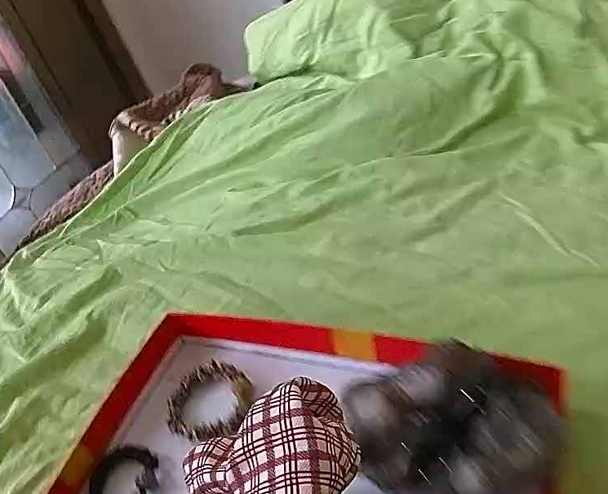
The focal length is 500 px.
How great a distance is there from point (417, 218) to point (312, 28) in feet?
1.146

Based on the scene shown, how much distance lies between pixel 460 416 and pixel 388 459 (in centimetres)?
3.8

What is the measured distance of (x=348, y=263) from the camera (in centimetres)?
38.1

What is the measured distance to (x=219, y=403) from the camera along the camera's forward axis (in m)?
0.298

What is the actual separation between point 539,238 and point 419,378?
0.189 meters

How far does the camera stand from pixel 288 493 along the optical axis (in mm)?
90

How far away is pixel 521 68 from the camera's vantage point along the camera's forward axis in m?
0.467

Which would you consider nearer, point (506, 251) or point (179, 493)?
point (179, 493)

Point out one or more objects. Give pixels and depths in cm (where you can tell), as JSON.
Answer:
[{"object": "checked scrunchie", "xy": [290, 466], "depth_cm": 9.5}, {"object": "black scrunchie", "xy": [126, 487], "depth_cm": 26.3}, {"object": "tray", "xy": [364, 340], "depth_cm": 28.7}, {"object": "brown band", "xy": [209, 403]}, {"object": "bedspread", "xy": [543, 148], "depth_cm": 45.0}]

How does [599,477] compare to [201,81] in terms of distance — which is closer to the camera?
[599,477]

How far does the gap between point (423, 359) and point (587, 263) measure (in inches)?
6.76

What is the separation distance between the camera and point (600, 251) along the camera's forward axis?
1.061ft

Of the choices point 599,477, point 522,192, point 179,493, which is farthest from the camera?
point 522,192

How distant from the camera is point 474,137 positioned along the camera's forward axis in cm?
48.5

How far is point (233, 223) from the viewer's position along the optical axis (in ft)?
1.527

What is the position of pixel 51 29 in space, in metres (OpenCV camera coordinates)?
(-0.544, -0.530, 0.960)

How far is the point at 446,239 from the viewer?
1.238 ft

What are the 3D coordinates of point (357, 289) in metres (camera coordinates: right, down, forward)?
(0.038, 0.030, 0.357)
